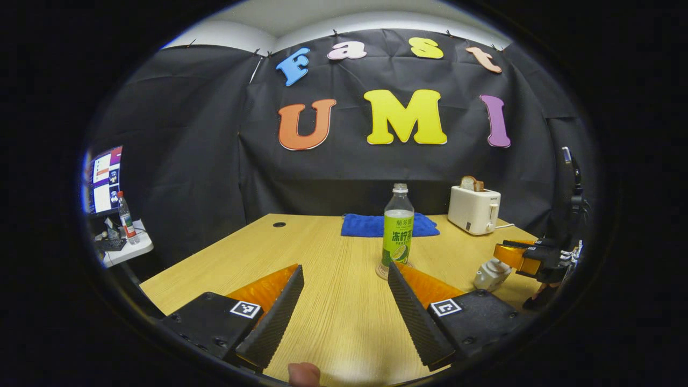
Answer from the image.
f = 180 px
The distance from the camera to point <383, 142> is 0.653 m.
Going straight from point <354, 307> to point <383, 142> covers 0.643 m.
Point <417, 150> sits 0.623 m from the camera.
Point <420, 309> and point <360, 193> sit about 0.636 m from each other.
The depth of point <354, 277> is 0.313 m.
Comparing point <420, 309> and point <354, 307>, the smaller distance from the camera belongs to point <420, 309>.
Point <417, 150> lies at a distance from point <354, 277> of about 0.577 m.
